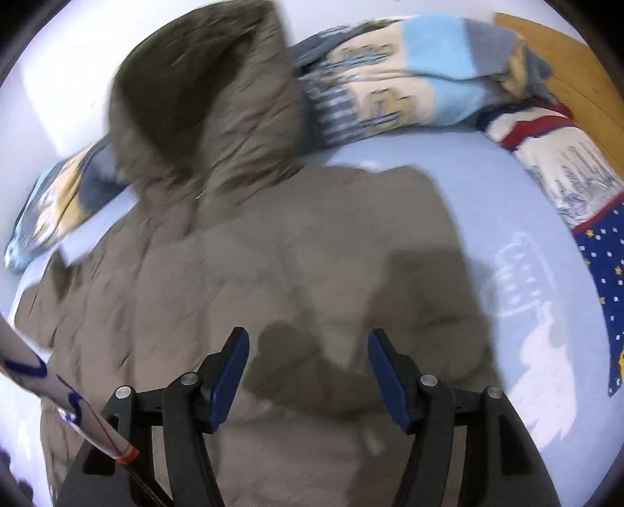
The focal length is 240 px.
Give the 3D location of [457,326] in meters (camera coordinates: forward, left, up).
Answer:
(0.121, -0.089, -0.034)

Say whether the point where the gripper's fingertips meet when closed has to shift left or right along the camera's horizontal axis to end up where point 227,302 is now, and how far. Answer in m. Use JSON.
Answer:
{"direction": "left", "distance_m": 0.050}

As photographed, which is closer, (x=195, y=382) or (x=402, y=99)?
(x=195, y=382)

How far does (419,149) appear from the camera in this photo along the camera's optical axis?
0.869 feet

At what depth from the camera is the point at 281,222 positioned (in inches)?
6.76

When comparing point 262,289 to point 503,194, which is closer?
point 262,289

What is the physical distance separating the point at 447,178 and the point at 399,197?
0.112m

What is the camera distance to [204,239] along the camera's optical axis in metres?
0.171

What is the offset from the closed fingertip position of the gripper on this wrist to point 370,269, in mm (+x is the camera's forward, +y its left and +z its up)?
(13, -36, 36)

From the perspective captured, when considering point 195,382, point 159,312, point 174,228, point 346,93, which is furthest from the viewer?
point 346,93

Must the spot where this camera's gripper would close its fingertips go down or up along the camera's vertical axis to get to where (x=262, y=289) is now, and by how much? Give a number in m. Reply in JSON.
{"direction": "up", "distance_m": 0.024}

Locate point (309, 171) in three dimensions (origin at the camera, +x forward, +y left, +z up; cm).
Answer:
(21.5, 0.0, 9.3)

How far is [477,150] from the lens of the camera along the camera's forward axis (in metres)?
0.263

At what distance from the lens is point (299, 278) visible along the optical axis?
0.475ft

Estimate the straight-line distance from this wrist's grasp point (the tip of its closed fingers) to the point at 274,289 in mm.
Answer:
35

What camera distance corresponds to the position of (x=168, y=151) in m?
0.228

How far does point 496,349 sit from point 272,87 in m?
0.282

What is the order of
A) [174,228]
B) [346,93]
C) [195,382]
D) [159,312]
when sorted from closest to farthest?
[195,382] → [159,312] → [174,228] → [346,93]

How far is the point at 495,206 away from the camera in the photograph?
195mm

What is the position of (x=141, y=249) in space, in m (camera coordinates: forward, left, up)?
(0.174, 0.147, 0.017)

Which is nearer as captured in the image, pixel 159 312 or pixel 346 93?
pixel 159 312

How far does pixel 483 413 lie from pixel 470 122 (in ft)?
1.671

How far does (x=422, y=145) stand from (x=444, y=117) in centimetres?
11.4

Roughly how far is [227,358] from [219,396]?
19 millimetres

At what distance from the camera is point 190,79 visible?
0.201 metres

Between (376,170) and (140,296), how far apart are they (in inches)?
10.24

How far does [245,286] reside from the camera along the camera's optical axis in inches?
5.72
